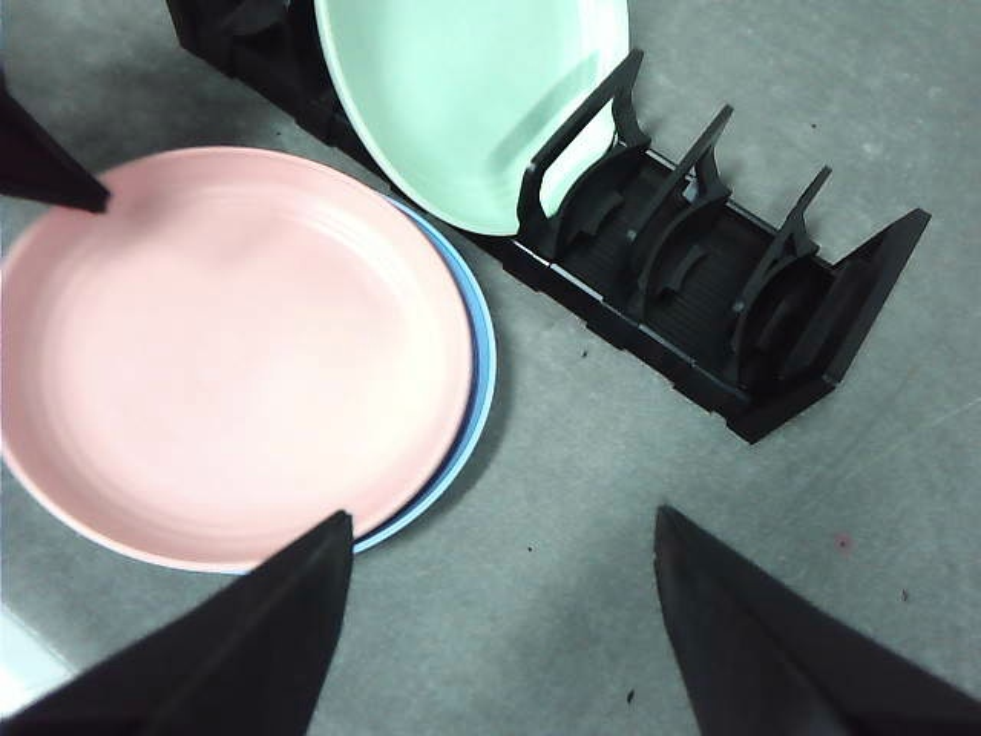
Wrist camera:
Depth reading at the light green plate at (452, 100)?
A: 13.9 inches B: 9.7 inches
A
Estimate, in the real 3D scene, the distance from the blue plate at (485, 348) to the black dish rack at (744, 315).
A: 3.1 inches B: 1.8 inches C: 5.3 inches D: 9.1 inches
C
